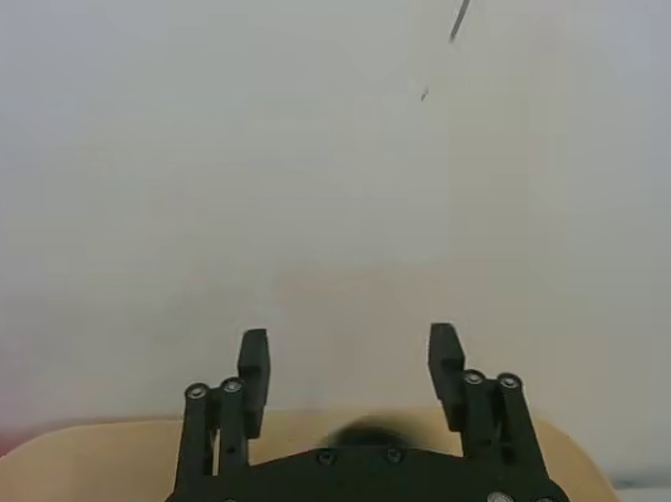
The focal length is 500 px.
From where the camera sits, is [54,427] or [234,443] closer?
[234,443]

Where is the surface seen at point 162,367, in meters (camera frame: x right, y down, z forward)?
(-0.097, 0.065, 0.278)

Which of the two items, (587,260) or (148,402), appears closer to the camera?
(587,260)

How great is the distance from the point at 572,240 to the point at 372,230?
3.91 inches

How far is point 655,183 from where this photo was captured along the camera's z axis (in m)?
0.229

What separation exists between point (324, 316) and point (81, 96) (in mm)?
154

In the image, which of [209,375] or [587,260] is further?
[209,375]

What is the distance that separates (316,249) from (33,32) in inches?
5.71

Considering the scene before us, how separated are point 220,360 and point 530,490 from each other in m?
0.205

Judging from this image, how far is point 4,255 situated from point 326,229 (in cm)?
15.3

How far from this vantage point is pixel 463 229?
23.7 centimetres

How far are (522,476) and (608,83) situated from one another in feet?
0.557

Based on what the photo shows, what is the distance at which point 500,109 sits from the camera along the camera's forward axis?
20.6 cm

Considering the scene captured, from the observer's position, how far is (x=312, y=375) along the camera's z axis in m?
0.287

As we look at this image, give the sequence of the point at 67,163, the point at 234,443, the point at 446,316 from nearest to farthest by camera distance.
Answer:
the point at 234,443 → the point at 67,163 → the point at 446,316

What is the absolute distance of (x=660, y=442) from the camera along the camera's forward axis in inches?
13.37

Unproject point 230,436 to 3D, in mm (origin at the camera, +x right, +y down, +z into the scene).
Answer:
(-28, 49, 131)

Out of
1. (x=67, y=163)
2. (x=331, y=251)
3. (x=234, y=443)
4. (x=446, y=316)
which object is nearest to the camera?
(x=234, y=443)

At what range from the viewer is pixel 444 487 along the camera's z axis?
0.338 feet

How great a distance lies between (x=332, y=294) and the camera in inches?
10.09

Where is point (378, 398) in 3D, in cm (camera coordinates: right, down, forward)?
(2.6, 8.8, 29.9)

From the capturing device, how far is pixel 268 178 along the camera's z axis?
21.9 centimetres

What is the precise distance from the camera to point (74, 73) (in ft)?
0.618
